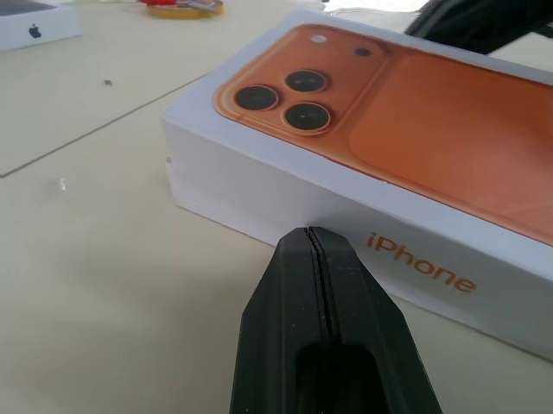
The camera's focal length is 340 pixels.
In terms of distance to the camera, between the spot at pixel [282, 244] and the spot at pixel [343, 49] the larger belongs to the spot at pixel [343, 49].
The nearer to the camera, of the spot at pixel [136, 303] and the spot at pixel [434, 226], is the spot at pixel [434, 226].
In camera coordinates, the spot at pixel [496, 304] has a depth of 8.7 cm.
As far as I can tell, the spot at pixel [387, 248] is 9.1 cm from the camera.
The spot at pixel [403, 186] lies at roughly 8.7 cm from the camera.
The distance from the spot at pixel [434, 226] to the spot at pixel [136, 303] is 8.8 cm.
